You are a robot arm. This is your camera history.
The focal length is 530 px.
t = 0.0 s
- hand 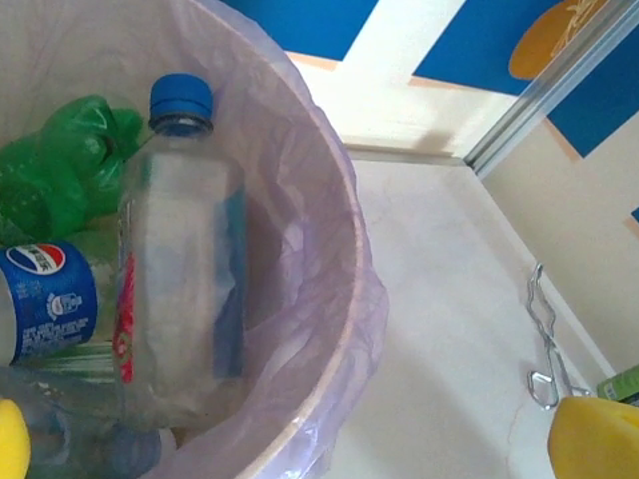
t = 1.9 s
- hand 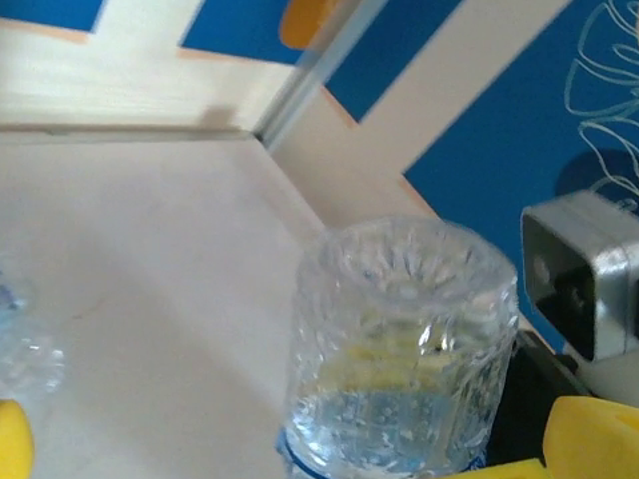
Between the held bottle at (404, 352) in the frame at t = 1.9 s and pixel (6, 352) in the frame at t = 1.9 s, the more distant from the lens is pixel (6, 352) in the frame at t = 1.9 s.
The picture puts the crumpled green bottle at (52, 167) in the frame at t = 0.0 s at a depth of 25.2 cm.
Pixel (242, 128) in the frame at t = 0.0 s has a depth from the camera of 25.5 cm.
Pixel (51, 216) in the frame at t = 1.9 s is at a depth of 53.1 cm.
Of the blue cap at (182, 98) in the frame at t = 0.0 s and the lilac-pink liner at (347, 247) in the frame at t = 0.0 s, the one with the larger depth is the blue cap.
